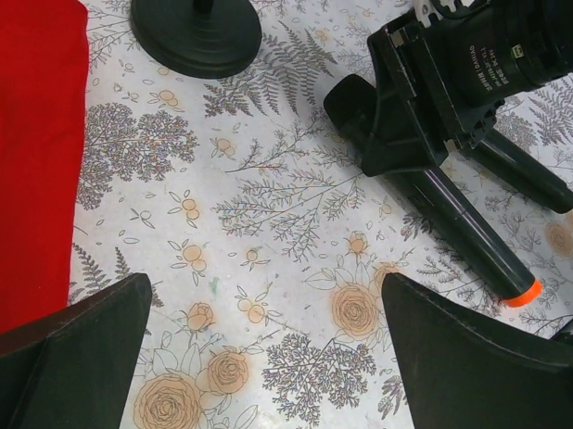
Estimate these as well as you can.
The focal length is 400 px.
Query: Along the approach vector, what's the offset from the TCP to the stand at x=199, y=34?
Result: Approx. 0.252m
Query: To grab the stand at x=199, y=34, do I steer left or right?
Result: Left
